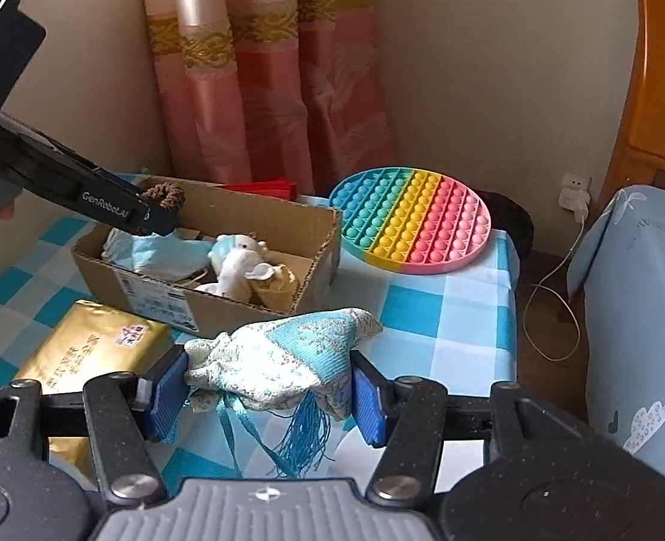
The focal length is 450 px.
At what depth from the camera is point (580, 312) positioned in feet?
3.376

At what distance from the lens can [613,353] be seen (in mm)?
735

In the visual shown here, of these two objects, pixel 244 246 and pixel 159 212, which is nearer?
pixel 159 212

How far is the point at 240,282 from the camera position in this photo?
370mm

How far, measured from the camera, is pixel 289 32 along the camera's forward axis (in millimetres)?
595

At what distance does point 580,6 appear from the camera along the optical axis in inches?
31.41

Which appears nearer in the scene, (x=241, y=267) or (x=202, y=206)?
(x=241, y=267)

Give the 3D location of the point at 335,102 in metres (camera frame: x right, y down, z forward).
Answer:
(0.013, -0.347, 0.882)

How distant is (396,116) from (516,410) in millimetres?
1134

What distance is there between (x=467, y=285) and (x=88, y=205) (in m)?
0.362

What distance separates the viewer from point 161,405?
9.7 cm

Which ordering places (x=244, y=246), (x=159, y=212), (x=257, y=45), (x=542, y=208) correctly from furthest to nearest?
(x=542, y=208), (x=257, y=45), (x=244, y=246), (x=159, y=212)

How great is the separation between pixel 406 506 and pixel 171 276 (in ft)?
1.217

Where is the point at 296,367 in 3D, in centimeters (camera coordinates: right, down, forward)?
(-1.0, 2.6, 12.0)

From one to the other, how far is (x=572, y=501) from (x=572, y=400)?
1.070 metres

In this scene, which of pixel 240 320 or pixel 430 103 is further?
pixel 430 103

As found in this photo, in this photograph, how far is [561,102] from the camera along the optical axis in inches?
38.19

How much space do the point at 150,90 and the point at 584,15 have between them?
98.0cm

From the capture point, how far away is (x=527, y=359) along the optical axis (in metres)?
1.035

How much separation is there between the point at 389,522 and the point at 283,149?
710 mm

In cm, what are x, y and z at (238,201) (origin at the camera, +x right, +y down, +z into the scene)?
(-9.4, -6.9, 43.9)

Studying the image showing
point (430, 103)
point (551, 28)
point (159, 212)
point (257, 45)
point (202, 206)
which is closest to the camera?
point (159, 212)

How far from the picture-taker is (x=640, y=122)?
0.765 metres
